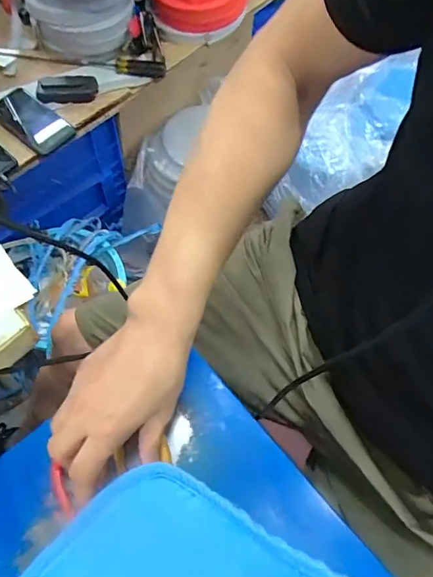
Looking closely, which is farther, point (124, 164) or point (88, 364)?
point (124, 164)

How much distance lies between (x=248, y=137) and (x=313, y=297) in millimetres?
173

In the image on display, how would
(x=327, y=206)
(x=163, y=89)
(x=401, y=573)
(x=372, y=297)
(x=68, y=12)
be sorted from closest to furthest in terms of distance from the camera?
(x=372, y=297) → (x=401, y=573) → (x=327, y=206) → (x=68, y=12) → (x=163, y=89)

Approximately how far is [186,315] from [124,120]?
2.276 feet

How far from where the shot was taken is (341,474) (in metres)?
0.50

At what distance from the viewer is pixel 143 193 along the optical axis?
106.1cm

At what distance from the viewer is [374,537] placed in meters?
0.47

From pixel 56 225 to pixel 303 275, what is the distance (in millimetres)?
688

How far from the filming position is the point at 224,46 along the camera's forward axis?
1.03 metres

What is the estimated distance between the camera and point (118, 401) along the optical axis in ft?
1.14

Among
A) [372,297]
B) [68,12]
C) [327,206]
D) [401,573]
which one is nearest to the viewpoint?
[372,297]

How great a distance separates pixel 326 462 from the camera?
0.50 meters

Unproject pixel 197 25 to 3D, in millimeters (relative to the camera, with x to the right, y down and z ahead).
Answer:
(-37, -500, 877)

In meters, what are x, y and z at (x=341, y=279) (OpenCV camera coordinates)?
(0.104, -0.007, 0.396)

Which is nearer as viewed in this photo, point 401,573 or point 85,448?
point 85,448

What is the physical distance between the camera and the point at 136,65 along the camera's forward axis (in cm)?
85.5

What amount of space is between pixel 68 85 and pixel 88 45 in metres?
0.10

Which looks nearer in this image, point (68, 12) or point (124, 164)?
point (68, 12)

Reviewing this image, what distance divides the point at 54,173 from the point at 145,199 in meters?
0.23

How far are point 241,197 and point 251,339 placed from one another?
206 mm

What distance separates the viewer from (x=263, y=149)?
362 mm

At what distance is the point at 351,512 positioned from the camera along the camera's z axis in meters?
0.48

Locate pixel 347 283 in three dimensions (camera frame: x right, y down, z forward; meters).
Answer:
(0.106, -0.004, 0.387)
